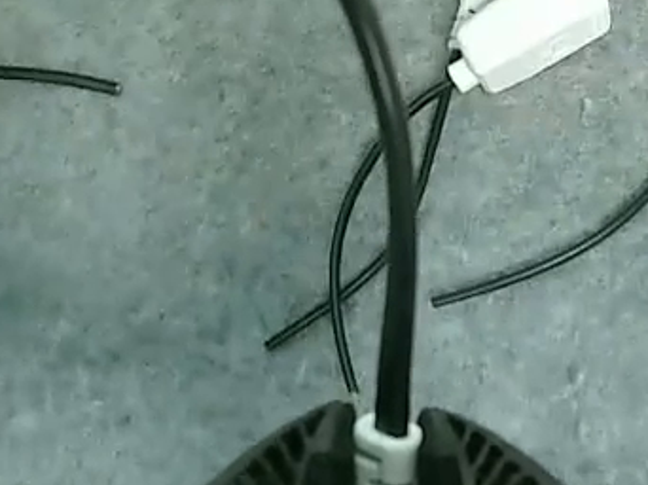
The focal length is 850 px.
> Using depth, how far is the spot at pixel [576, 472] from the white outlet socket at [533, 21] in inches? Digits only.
5.6
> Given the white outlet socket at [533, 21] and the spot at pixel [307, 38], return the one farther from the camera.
spot at pixel [307, 38]
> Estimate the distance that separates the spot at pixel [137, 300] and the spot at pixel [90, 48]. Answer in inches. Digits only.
4.4
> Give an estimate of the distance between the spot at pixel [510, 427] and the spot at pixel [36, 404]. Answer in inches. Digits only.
6.7
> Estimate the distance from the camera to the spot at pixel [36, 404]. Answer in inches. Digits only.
12.6
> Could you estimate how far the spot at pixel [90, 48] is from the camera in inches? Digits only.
14.4
